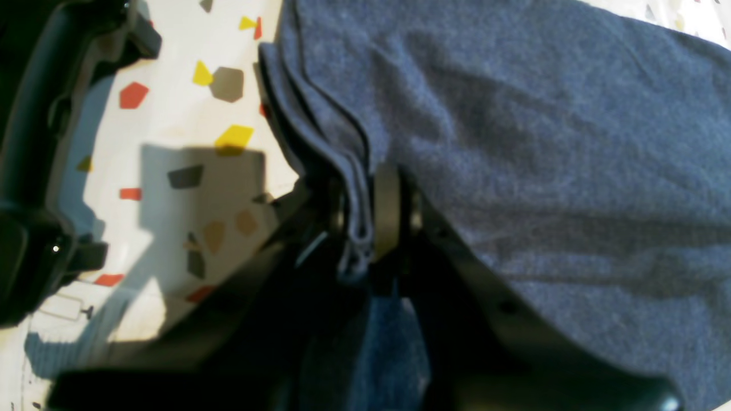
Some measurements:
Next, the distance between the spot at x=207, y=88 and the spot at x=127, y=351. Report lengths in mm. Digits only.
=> 98
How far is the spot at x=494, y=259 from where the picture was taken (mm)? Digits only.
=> 120
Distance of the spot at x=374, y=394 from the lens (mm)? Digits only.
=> 103
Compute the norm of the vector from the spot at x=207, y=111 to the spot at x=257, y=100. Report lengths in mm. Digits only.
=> 19
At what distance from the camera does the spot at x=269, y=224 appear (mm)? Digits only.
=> 117
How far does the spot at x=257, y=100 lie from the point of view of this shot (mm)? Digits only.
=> 119
